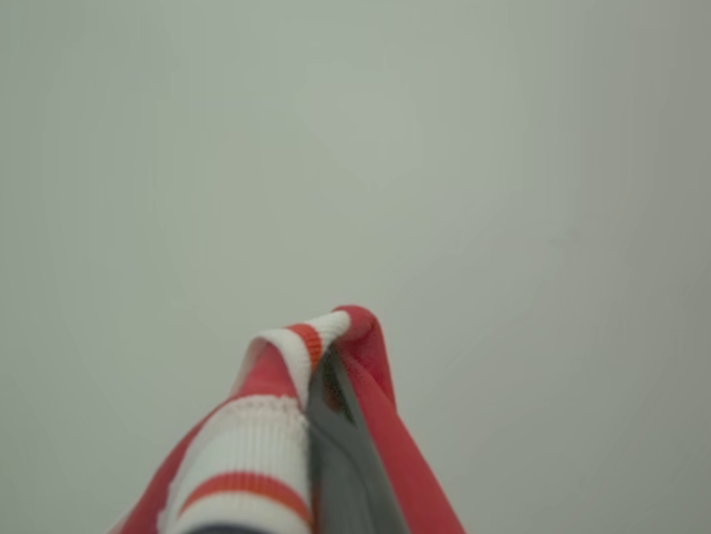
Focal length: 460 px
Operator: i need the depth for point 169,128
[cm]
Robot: around 60.4 centimeters
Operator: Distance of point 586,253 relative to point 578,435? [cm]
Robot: around 24.2 centimeters
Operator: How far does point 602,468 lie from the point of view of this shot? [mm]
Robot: around 599 millimeters
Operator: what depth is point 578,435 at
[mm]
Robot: around 603 millimeters
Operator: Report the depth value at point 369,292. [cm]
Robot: around 60.5 centimeters
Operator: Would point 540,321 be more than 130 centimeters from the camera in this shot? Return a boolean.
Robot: false
